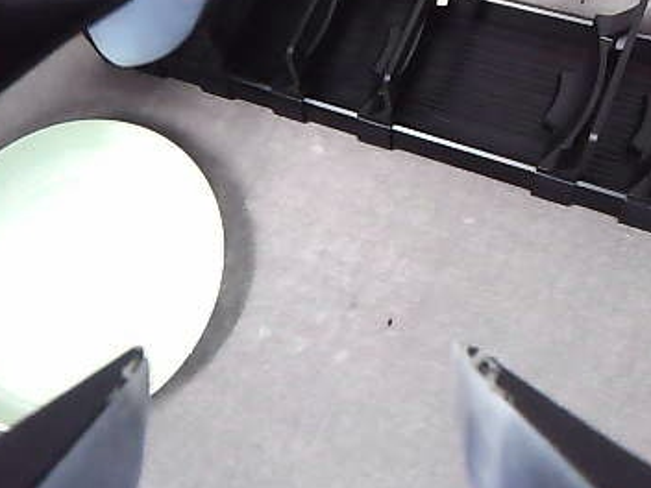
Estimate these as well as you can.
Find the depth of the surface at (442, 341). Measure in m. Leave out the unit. 0.478
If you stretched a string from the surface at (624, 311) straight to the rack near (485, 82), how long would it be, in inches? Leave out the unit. 6.3
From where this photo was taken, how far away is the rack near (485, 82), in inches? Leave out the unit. 20.4
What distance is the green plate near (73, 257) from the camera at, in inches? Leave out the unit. 21.1
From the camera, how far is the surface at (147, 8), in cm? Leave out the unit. 43.7
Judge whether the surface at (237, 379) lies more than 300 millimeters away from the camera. yes
